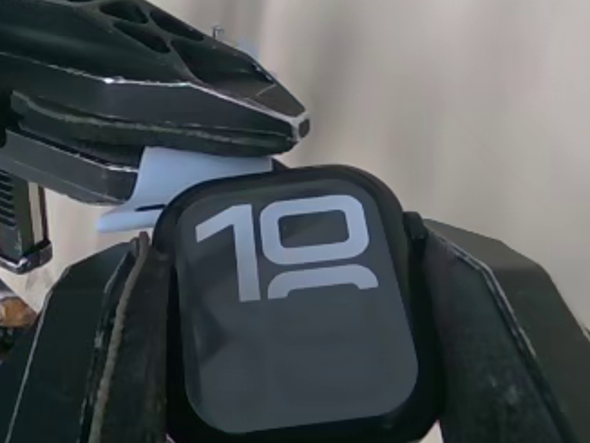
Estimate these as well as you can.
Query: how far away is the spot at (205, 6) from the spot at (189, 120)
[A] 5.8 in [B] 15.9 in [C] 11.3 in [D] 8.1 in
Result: [A] 5.8 in
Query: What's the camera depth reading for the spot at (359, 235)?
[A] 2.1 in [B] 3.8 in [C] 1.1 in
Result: [B] 3.8 in
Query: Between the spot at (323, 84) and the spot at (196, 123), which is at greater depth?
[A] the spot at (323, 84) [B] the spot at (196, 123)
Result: [A] the spot at (323, 84)
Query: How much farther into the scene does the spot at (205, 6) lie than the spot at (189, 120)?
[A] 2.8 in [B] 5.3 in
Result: [B] 5.3 in
